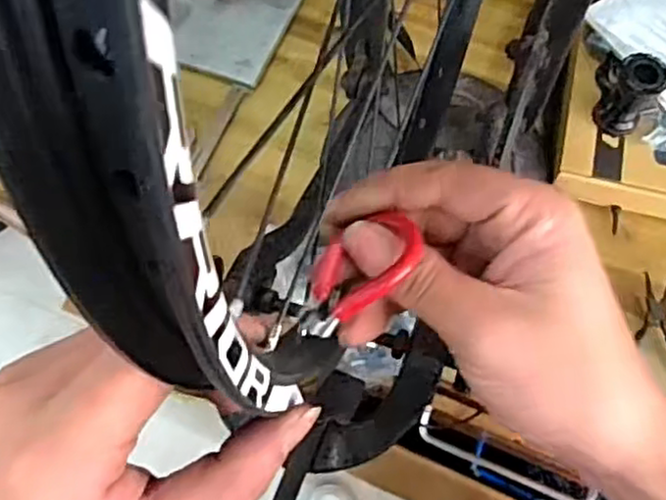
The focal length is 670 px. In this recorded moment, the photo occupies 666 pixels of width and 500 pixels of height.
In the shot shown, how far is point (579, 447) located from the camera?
0.22 m

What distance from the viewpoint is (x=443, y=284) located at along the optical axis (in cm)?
23.6

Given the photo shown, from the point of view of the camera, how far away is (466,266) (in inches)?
10.10

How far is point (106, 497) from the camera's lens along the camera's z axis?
0.653ft

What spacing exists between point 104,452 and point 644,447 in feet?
0.55

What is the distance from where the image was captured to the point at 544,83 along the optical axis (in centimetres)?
49.7

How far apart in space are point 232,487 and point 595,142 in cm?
58.5

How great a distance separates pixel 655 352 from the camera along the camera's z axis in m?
0.68

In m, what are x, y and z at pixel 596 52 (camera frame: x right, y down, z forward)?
(0.297, -0.223, 0.706)

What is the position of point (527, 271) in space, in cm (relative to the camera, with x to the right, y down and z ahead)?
(6.8, 0.6, 23.0)

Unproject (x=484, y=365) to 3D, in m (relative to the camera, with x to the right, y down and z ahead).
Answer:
(0.051, 0.036, 0.227)

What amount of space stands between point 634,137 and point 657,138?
26mm

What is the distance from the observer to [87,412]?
190 millimetres

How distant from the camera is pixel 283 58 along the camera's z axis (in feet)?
2.69

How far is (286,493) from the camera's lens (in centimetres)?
32.9
